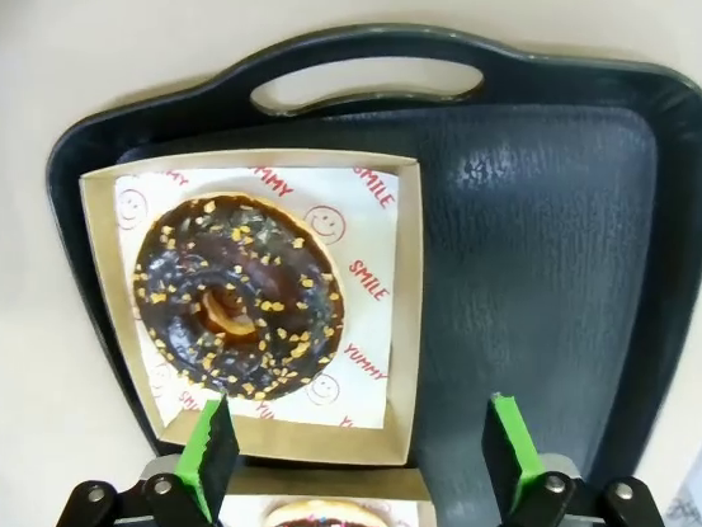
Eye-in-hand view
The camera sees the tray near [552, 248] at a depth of 8 in.
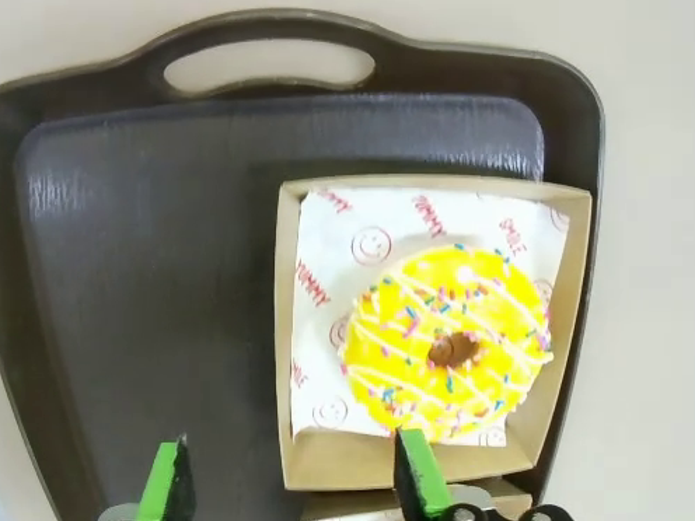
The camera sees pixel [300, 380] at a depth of 9 in.
